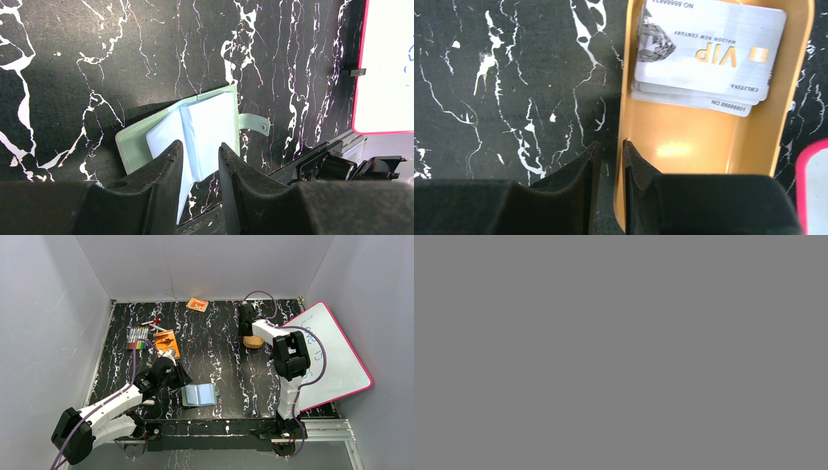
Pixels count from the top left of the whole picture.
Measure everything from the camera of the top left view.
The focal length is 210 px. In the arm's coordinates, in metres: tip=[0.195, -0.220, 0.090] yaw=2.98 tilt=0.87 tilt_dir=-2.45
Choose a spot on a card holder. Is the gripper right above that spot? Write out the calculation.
Card holder: at (131, 142)
Spot straight below the gripper: (157, 123)
Offset right in the image ≈ -0.024 m
Offset up in the image ≈ -0.014 m
Image right, in the arm's axes = (cos(yaw), sin(yaw)) = (cos(2.98), sin(2.98)) = (-0.987, 0.161)
Image up, in the arm's axes = (-sin(yaw), cos(yaw)) = (-0.161, -0.987)
Move = offset right × image right + offset up × image up = -0.024 × (-0.987, 0.161) + (-0.014) × (-0.161, -0.987) = (0.026, 0.010) m
Goal = tip + move = (0.195, -0.220) + (0.026, 0.010) = (0.221, -0.210) m
Distance to move = √(0.026² + 0.010²) = 0.028 m
Lined up (within 0.02 m)? 0.028 ≥ 0.02, so no
